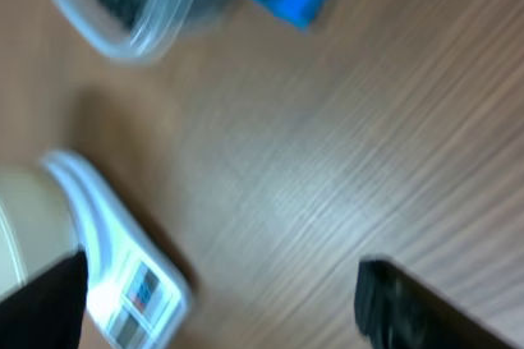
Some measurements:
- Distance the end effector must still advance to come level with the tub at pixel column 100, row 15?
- Approx. 0.181 meters.
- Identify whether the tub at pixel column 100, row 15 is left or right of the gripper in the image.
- Left.
